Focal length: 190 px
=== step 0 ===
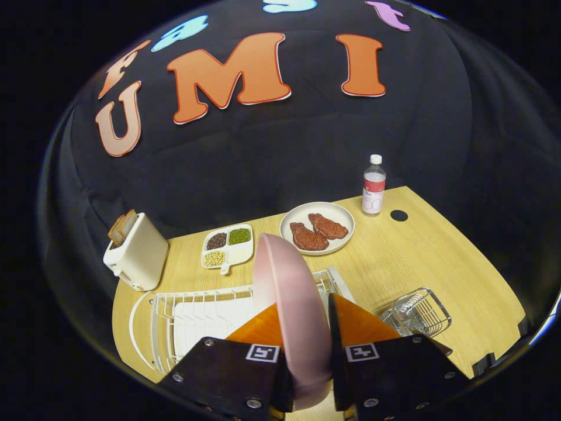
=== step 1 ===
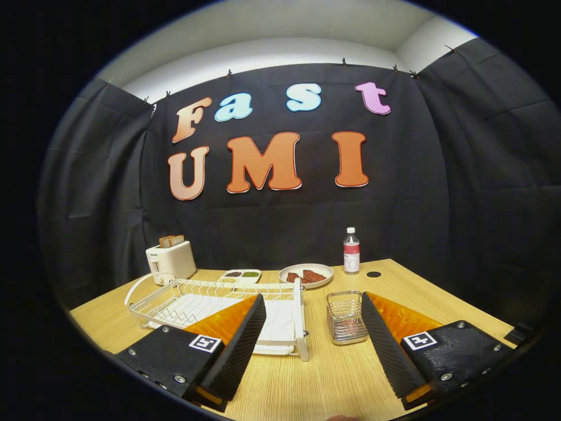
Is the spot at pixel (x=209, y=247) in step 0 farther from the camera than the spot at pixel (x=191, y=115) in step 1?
no

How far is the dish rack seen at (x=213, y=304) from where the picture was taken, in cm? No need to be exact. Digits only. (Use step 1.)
45

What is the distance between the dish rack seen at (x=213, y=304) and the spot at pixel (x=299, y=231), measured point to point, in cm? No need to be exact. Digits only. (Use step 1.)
49

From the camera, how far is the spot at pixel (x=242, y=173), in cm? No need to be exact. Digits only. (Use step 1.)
84

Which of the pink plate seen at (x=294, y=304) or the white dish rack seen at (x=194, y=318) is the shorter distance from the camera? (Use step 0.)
pink plate

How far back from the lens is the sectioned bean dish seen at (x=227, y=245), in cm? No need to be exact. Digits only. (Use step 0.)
49

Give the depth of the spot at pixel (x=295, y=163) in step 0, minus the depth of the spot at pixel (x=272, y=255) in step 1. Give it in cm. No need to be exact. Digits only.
-27

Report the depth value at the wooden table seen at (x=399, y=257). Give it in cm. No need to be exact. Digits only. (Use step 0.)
35

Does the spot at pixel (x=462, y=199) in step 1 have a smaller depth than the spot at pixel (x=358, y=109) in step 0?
no

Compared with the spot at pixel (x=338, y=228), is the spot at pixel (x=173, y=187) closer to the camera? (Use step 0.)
no

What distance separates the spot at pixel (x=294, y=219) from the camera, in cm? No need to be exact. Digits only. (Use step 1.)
81

